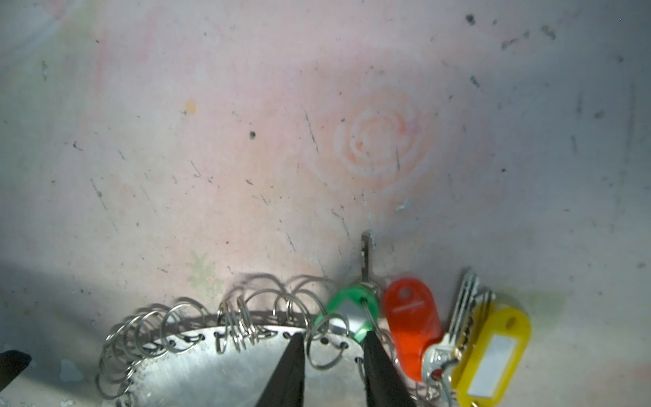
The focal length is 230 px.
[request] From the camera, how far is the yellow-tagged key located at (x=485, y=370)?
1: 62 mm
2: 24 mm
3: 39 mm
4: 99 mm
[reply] 4
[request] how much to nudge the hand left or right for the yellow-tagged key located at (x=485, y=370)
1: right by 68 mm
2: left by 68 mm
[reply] 1
